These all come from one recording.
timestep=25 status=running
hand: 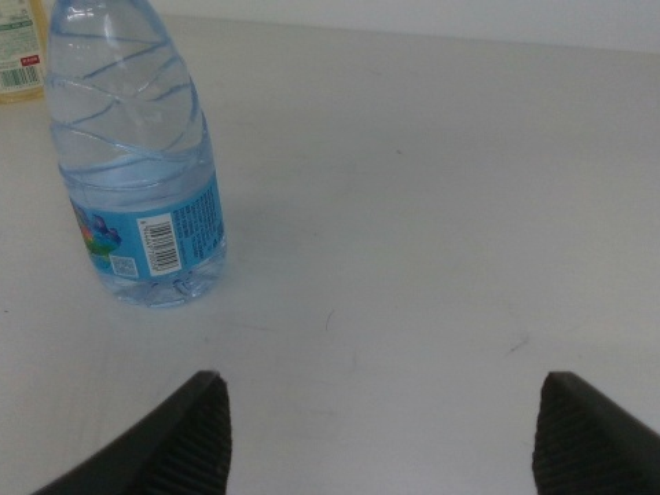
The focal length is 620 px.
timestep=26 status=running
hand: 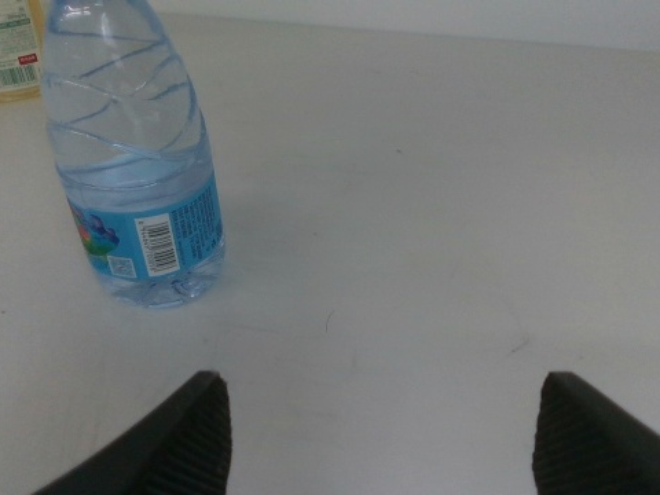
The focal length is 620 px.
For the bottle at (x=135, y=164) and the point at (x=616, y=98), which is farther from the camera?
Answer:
The point at (x=616, y=98).
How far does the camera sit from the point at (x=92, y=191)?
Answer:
25.5 cm.
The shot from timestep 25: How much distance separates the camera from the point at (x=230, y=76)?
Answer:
52.0 cm.
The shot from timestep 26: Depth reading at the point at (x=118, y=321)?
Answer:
29.5 cm.
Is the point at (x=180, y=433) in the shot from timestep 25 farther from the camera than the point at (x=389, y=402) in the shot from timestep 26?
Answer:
Nope.
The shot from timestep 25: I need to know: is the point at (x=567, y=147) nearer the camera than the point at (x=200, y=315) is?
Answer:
Nope.
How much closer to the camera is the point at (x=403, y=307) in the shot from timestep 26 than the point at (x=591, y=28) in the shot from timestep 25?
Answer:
26.5 cm.
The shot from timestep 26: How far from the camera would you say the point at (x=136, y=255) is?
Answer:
27.4 cm.
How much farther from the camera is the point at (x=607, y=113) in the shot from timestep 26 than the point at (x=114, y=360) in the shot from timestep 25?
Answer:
19.6 cm.
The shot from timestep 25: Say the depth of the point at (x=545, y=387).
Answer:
11.2 cm.
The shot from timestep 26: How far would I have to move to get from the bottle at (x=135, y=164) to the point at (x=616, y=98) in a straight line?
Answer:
40.4 cm.
